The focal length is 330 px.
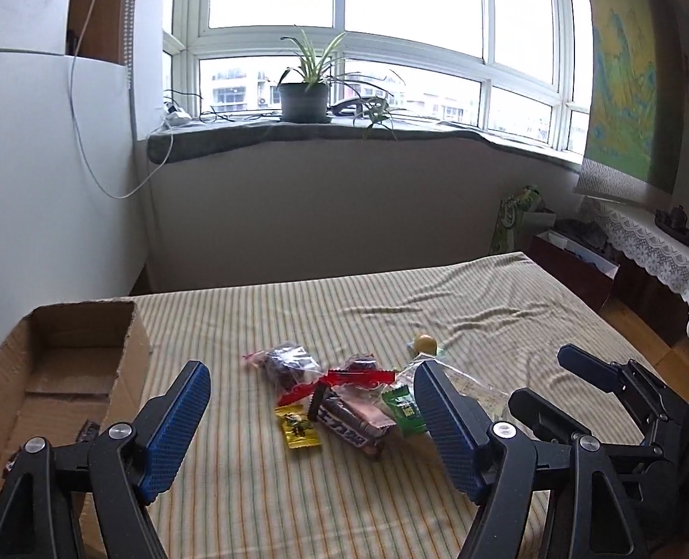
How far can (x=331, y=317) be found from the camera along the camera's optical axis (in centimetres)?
38.8

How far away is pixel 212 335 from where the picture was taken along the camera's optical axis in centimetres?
34.1

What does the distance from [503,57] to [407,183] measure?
140.9cm

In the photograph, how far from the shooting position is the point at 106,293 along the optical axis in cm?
49.2

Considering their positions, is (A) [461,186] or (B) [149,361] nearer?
(B) [149,361]

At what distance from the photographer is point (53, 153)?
29.4cm

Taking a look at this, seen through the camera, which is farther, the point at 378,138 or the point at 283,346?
the point at 378,138

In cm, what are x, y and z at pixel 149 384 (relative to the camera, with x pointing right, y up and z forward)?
(-19.0, -10.5, 26.6)

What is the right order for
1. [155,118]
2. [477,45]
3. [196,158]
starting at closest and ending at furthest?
[196,158], [155,118], [477,45]

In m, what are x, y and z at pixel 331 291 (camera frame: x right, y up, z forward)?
(-0.017, -0.016, 0.434)

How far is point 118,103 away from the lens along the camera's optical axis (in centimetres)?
49.5

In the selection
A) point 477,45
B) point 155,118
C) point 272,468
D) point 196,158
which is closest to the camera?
point 272,468

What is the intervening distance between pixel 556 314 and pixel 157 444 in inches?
20.14

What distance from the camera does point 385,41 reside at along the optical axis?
1.255 meters

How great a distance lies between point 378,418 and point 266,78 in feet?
4.861

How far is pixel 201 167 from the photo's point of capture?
2.265ft

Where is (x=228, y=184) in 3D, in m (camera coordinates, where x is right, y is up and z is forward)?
(-0.277, 0.232, 0.728)

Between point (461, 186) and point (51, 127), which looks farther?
point (461, 186)

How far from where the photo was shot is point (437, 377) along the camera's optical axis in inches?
3.93

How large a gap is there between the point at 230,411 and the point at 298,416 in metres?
0.061

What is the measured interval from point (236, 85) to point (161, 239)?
35.80 inches

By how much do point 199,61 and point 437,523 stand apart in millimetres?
1636

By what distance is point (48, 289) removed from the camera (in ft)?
0.980
